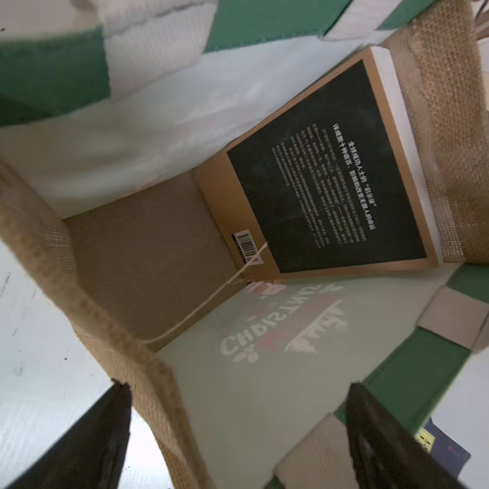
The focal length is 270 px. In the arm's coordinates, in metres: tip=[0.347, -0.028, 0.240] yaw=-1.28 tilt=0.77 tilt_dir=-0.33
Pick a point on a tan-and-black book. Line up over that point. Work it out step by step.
Tan-and-black book: pixel (322, 190)
Going straight down, the gripper lands at: (134, 321)
Gap right in the image: about 0.118 m
Gap up in the image: about 0.110 m
Image right, in the arm's axes = (cos(yaw), sin(yaw)) = (cos(-1.28), sin(-1.28)) = (0.287, -0.958)
Image up, in the arm's axes = (-sin(yaw), cos(yaw)) = (0.958, 0.287)
Move = gap right * image right + gap up * image up = 0.118 * (0.287, -0.958) + 0.110 * (0.958, 0.287) = (0.139, -0.081) m
New position = tip + move = (0.347, -0.028) + (0.139, -0.081) = (0.486, -0.109) m
Length of the move = sqrt(0.139^2 + (-0.081)^2) = 0.161 m
Lined up before the move (within 0.02 m)? 0.161 >= 0.02, so no
